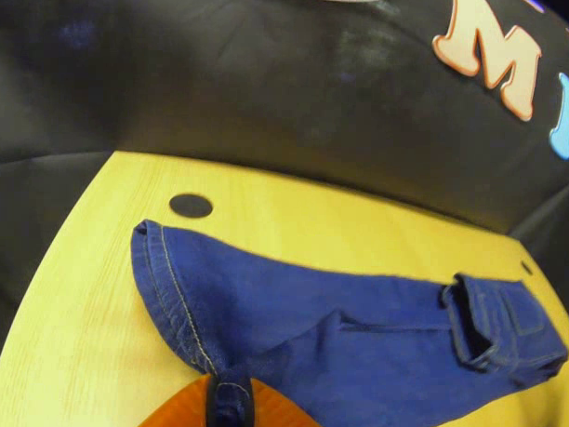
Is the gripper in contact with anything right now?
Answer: Yes, the orange gripper at the bottom edge appears to have a bit of the blue denim between its fingers.
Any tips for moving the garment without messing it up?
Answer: Grip it by a thick stitched edge and lift slowly so the fabric doesn't bunch up or drag.
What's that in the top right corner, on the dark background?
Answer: It's a pale letter M with an orange outline, with part of a light blue shape beside it.
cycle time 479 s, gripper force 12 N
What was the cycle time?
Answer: The cycle time was 479 s.
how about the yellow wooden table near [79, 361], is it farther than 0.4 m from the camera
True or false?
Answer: false
